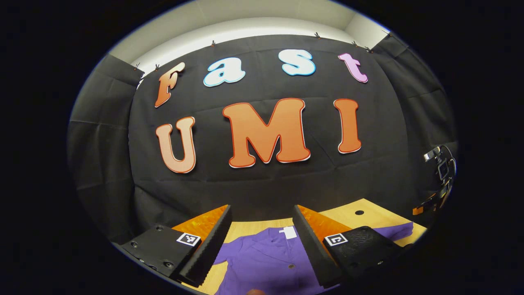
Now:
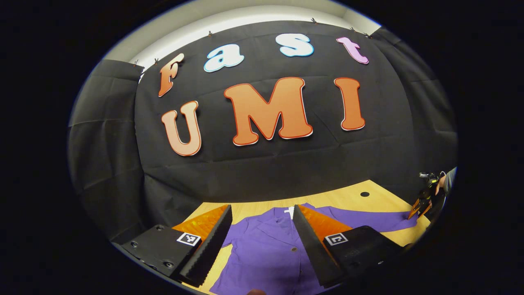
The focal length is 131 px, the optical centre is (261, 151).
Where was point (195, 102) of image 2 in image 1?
[192, 118]
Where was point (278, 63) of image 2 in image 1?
[279, 82]
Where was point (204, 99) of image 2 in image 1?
[201, 115]
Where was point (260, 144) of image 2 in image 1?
[257, 167]
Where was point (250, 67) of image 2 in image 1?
[251, 84]
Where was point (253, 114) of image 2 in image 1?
[251, 137]
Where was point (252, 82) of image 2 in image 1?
[252, 102]
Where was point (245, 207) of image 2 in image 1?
[239, 227]
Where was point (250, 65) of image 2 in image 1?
[251, 82]
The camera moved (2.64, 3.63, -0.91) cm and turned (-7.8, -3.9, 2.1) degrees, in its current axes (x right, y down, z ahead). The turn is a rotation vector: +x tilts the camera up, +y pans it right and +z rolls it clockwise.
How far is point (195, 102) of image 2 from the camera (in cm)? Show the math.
In image 1: (192, 118)
Lens distortion: too large to triangulate
Estimated depth ≈ 59.4 cm
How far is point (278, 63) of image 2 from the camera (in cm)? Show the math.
In image 1: (279, 82)
Lens distortion: too large to triangulate
Estimated depth ≈ 50.6 cm
